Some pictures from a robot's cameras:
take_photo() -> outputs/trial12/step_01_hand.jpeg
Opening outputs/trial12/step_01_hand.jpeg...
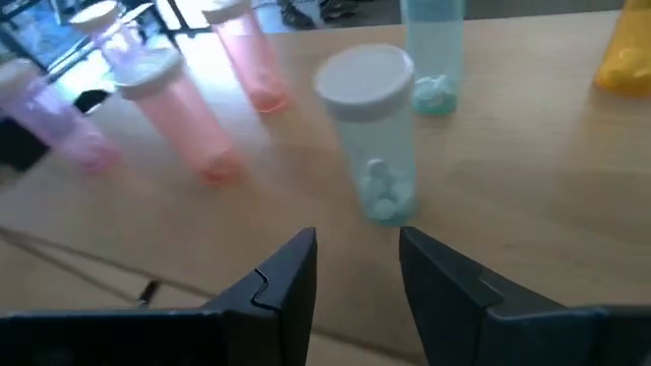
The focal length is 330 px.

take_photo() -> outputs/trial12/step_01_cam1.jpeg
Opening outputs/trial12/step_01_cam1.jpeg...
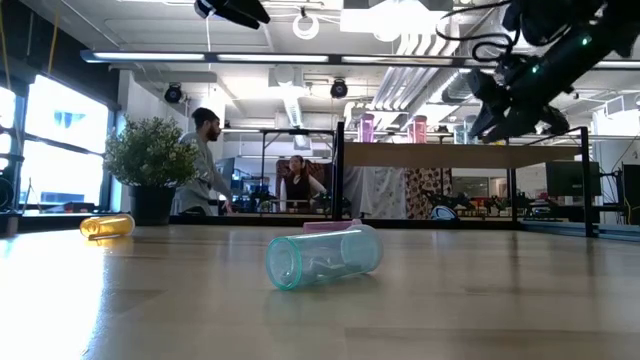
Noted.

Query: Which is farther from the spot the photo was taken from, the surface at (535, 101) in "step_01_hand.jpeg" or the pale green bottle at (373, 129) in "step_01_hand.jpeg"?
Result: The surface at (535, 101) in "step_01_hand.jpeg"
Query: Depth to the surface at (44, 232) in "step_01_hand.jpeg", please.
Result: Approx. 17.6 cm
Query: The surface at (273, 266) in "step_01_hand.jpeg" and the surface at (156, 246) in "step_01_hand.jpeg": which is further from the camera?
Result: The surface at (156, 246) in "step_01_hand.jpeg"
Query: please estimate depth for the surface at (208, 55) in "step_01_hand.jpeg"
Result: Approx. 26.4 cm
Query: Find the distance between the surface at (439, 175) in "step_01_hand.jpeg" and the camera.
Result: Approx. 14.0 cm
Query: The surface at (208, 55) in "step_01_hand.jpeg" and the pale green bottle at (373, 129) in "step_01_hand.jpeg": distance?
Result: Approx. 22.3 cm
